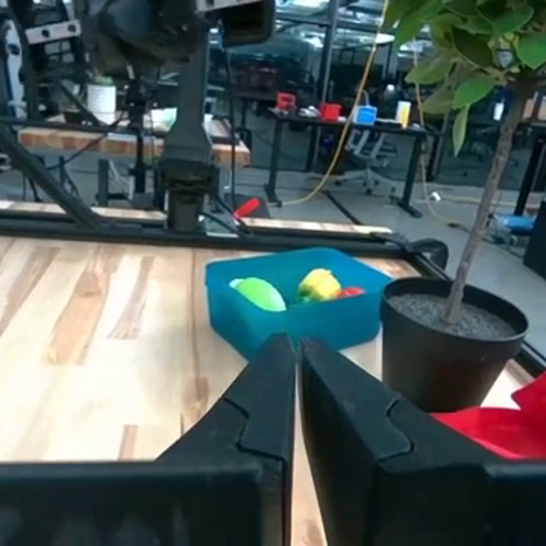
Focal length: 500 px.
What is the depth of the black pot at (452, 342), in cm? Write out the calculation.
Real span ≈ 10.2 cm
Edges: (384, 345), (520, 345)
Span in the image = 520 − 384 = 136 px
Distance from the camera = focal length × real span ÷ span in the image = 500 × 10.2 ÷ 136 = 37.5 cm
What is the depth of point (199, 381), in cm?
43.9
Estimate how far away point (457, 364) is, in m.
0.372
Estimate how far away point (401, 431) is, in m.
0.065
